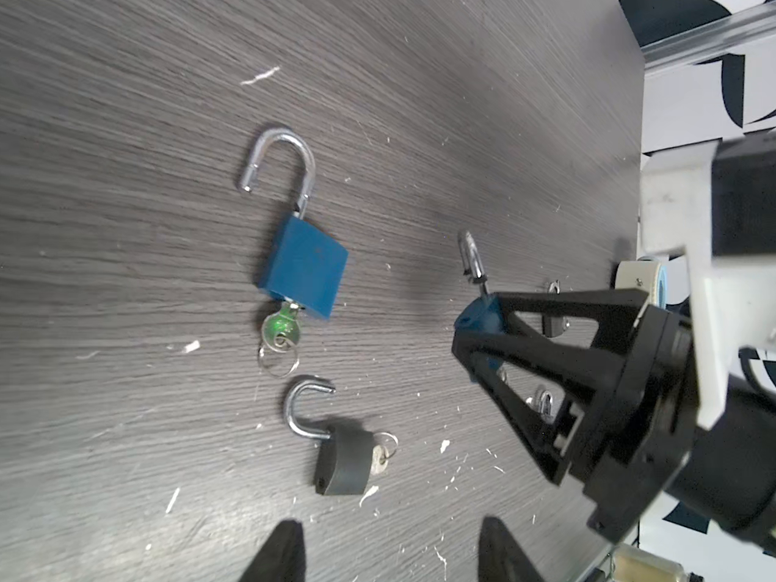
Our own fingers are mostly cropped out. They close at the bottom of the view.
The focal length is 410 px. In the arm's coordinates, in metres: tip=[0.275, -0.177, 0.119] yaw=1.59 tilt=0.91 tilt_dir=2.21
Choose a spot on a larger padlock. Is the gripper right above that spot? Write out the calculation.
Larger padlock: pixel (308, 261)
Where the gripper would land: (191, 445)
Error right in the picture: about 0.046 m
Error up in the picture: about 0.074 m
Picture right, in the arm's axes = (cos(yaw), sin(yaw)) = (cos(1.59), sin(1.59)) = (-0.019, 1.000)
Picture up, in the arm's axes = (-sin(yaw), cos(yaw)) = (-1.000, -0.019)
Move = error right * picture right + error up * picture up = 0.046 * (-0.019, 1.000) + 0.074 * (-1.000, -0.019) = (-0.075, 0.045) m
Target = tip + move = (0.275, -0.177) + (-0.075, 0.045) = (0.200, -0.132) m
Length of the move = sqrt((-0.075)^2 + 0.045^2) = 0.087 m
Lined up (within 0.02 m)? 0.087 >= 0.02, so no
